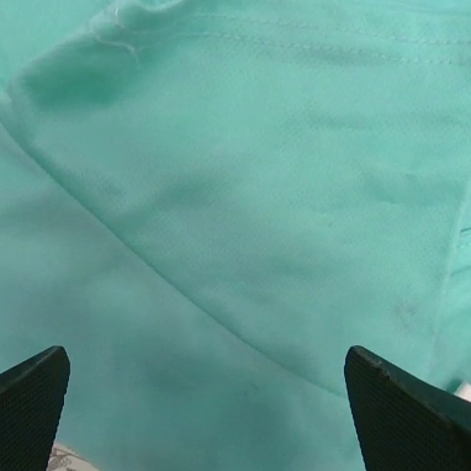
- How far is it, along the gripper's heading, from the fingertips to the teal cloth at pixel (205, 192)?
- Still 6.0 cm.
